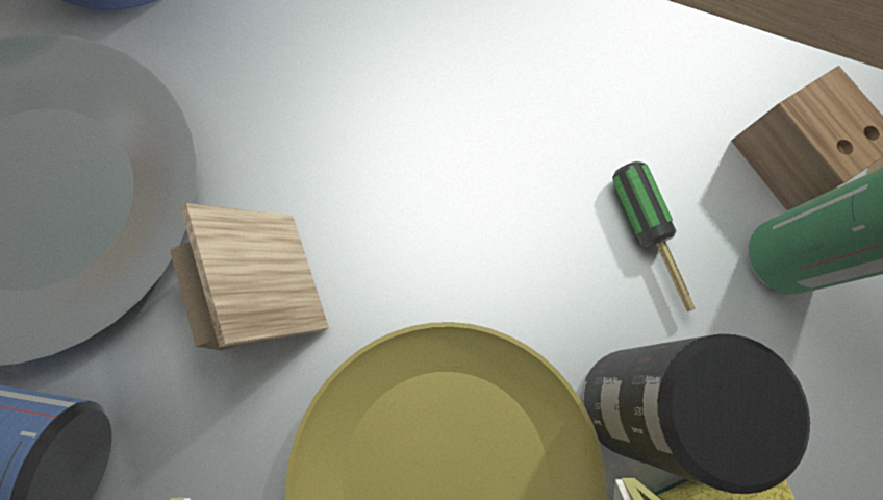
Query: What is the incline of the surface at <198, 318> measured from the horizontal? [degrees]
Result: 0°
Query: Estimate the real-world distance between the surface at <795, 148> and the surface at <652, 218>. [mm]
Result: 101 mm
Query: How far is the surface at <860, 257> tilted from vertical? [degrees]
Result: 0°
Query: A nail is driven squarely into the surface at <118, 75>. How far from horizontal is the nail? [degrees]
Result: 70°
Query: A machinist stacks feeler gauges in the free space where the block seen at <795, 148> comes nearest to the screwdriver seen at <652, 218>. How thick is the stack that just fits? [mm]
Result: 74 mm
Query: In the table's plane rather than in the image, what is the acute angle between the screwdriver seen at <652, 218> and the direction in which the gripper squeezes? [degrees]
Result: 73°
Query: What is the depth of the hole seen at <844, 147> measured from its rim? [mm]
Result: 7 mm
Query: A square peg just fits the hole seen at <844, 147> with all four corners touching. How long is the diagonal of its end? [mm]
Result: 10 mm
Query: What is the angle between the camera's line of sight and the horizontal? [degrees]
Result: 76°
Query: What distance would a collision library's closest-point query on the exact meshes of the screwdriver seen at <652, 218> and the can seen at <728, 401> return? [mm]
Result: 34 mm
